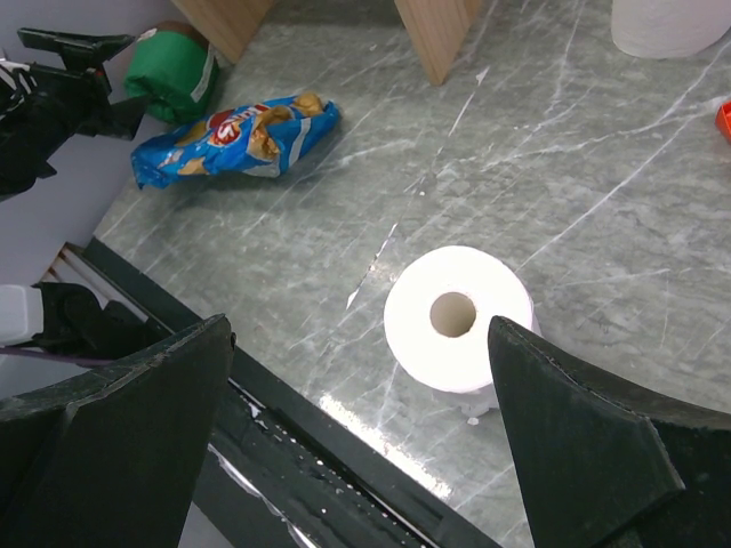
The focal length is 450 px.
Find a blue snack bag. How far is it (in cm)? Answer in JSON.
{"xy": [257, 139], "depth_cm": 48.3}
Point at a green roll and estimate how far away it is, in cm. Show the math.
Pixel: (174, 69)
Opposite edges: (157, 118), (189, 25)
Size in the image = √((189 - 157)² + (118 - 25)²) = 98 px
Actual size ≈ 15.1 cm
Distance = focal length · actual size / size in the image = 450 · 15.1 / 98 = 69.3 cm
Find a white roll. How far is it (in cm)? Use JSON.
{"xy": [651, 29], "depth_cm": 41.9}
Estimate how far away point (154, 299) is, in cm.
62.3
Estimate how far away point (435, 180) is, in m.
0.499
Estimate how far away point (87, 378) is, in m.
0.092
